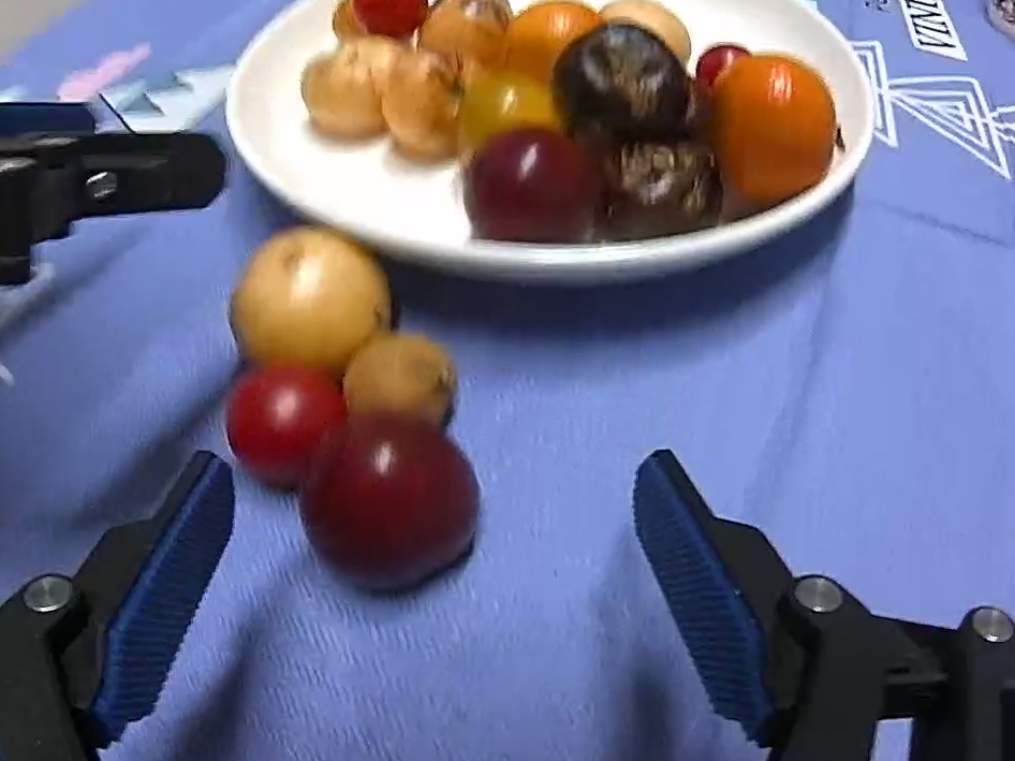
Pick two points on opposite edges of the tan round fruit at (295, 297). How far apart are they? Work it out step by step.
True size ≈ 4.4 cm
Endpoints: (234, 290), (391, 308)
Apparent size = √((391 − 234)² + (308 − 290)²) = 158 px
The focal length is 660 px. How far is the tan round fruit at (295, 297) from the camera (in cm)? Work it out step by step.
Distance = focal length × true size ÷ apparent size = 660 × 4.4 ÷ 158 = 18.4 cm
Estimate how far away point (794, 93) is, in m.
0.160
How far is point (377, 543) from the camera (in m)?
0.126
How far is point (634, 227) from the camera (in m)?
0.184
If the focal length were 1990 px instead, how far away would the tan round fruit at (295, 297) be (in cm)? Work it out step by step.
Distance = focal length × true size ÷ apparent size = 1990 × 4.4 ÷ 158 = 55.4 cm
